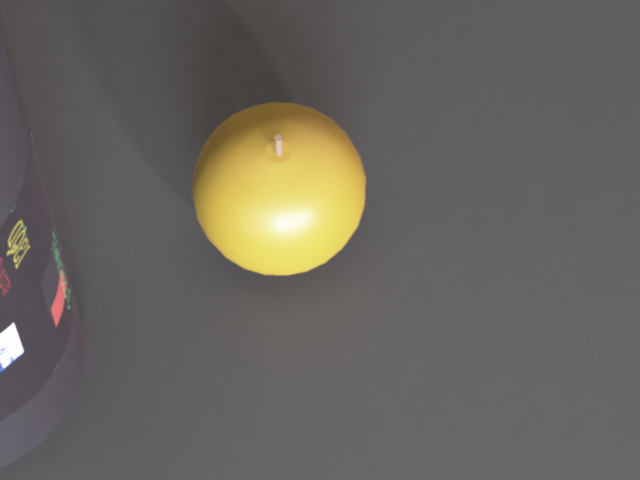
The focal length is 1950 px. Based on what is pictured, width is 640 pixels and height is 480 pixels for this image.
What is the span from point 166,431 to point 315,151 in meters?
0.109

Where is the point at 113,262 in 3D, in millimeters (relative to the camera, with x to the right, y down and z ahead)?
(-73, 8, 692)

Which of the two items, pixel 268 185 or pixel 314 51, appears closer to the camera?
pixel 268 185

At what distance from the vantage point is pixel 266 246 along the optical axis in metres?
0.652

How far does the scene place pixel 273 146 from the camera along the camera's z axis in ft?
2.131

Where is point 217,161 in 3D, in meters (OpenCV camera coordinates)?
(-0.034, -0.026, 0.655)

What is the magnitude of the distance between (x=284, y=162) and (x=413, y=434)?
10.4cm

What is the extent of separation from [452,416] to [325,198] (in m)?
0.089

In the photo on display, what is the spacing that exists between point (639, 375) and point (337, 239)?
4.57 inches

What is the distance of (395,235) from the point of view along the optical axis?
0.697 m

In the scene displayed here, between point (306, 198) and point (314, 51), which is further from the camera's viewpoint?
point (314, 51)

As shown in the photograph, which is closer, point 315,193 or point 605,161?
point 315,193

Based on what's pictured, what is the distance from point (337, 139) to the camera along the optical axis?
66.0 centimetres

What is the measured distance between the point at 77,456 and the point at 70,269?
70 millimetres

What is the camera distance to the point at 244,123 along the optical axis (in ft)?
2.159

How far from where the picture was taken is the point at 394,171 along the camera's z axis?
0.708 metres

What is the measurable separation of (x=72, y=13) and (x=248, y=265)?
136 millimetres

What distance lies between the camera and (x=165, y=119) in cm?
71.6

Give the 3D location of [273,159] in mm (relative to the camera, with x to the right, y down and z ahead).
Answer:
(-15, -27, 648)

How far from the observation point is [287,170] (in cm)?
64.7

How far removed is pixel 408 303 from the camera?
2.252ft
